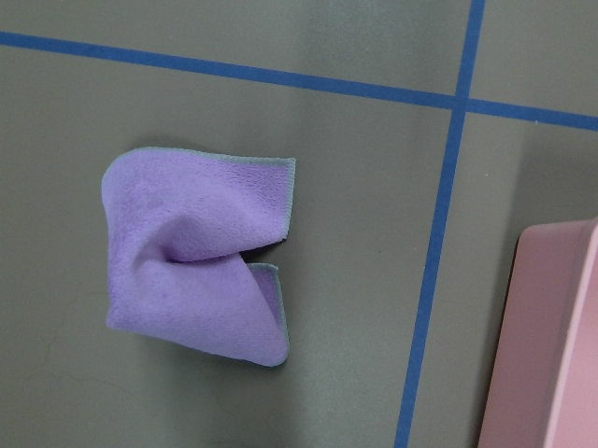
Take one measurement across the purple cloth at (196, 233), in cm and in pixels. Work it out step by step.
Real size ≈ 13.7 cm
Edge pixels: (192, 347), (199, 152)
Size in pixels = √((199 − 192)² + (347 − 152)²) = 195 px
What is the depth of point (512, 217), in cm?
32.4
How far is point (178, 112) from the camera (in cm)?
33.5
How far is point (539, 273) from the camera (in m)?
0.276
